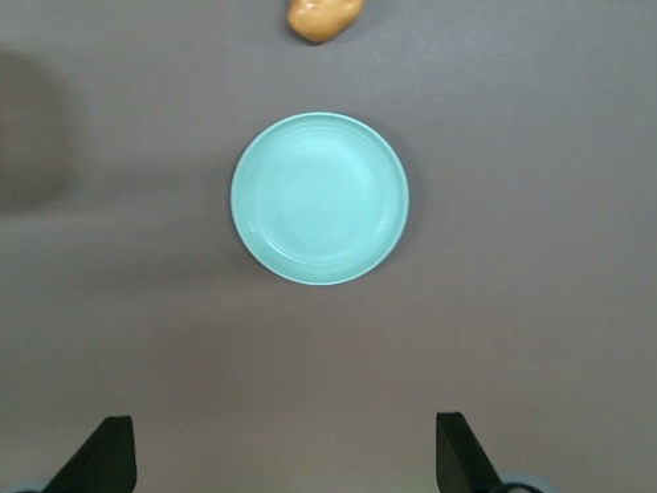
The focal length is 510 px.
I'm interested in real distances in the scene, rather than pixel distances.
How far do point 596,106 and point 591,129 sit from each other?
25 millimetres

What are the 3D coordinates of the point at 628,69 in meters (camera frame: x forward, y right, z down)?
(0.552, 0.328, -0.194)

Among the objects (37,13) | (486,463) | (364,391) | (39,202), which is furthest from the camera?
(364,391)

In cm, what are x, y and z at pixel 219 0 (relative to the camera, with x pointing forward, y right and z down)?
(53.5, -11.7, -26.3)

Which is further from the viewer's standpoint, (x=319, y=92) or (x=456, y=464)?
(x=319, y=92)

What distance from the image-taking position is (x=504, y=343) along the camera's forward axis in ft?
2.126

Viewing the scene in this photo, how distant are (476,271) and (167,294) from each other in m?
0.379

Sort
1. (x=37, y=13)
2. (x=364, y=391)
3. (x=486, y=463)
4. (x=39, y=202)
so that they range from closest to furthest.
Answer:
(x=486, y=463)
(x=37, y=13)
(x=39, y=202)
(x=364, y=391)

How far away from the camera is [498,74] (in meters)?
0.555

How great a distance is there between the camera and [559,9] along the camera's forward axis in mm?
535

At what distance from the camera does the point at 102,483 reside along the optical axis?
119mm

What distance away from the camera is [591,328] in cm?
64.1

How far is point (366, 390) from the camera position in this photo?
66.8 centimetres

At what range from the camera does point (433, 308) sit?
63.4 centimetres

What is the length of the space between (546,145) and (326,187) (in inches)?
10.00

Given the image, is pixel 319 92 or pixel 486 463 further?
pixel 319 92

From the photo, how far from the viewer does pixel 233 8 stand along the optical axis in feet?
1.763

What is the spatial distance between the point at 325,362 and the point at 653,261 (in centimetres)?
41.9

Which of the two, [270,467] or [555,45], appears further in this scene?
[270,467]

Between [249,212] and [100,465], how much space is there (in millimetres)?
479

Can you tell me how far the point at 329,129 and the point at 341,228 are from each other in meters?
0.115

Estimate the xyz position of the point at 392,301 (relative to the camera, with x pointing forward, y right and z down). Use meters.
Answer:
(0.632, 0.079, 0.067)

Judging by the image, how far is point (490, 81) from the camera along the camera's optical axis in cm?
55.7
